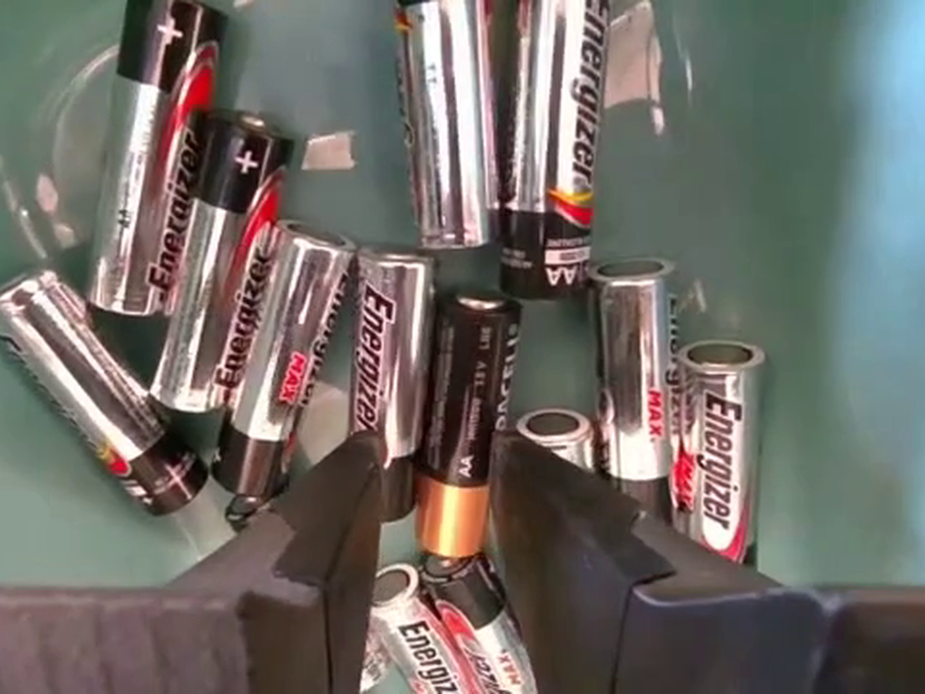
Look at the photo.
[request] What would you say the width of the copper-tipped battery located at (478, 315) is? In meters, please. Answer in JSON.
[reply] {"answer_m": 0.012}
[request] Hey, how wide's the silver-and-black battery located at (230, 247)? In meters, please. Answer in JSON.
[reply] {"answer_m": 0.014}
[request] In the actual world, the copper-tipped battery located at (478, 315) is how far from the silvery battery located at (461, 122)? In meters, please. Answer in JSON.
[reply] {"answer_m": 0.029}
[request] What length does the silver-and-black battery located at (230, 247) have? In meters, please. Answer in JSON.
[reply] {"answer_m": 0.049}
